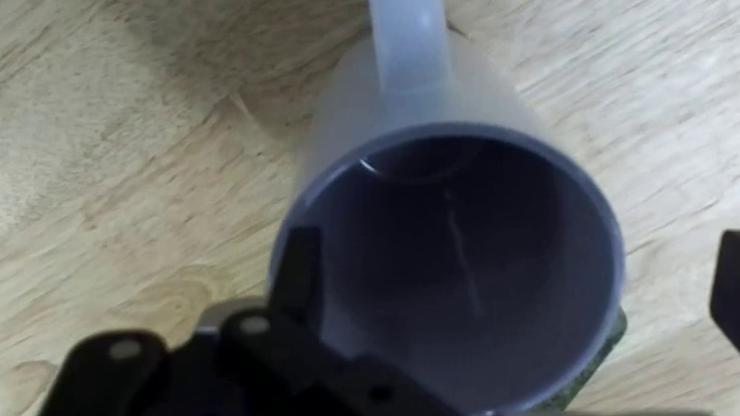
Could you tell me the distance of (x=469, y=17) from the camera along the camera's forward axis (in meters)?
0.270

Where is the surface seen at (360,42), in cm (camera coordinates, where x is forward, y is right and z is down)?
(27.1, -0.4, -6.2)

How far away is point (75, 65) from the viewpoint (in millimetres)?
278

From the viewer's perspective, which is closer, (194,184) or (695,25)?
(695,25)

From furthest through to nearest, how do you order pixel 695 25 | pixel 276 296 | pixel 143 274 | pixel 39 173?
pixel 143 274
pixel 39 173
pixel 695 25
pixel 276 296

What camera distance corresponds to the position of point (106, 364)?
0.346ft

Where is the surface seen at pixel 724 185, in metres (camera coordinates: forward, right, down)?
(0.304, 0.149, -0.010)

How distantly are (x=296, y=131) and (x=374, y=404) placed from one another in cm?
21.0

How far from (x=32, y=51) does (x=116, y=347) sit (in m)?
0.206

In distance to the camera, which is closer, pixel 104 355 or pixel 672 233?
pixel 104 355

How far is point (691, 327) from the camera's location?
34.0 centimetres

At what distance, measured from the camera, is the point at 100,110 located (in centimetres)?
28.7

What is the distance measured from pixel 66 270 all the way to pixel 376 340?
6.91 inches

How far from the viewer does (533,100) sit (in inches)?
11.25

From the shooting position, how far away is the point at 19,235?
0.313 meters

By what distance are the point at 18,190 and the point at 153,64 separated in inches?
3.21

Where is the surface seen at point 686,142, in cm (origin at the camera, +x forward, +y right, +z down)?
(29.5, 13.0, -2.7)

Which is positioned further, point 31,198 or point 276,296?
point 31,198

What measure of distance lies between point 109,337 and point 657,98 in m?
0.241

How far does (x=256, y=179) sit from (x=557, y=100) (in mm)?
126

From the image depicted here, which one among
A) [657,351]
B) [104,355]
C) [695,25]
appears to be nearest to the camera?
[104,355]

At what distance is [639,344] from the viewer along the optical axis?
0.343 m

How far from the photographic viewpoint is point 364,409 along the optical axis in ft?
0.295
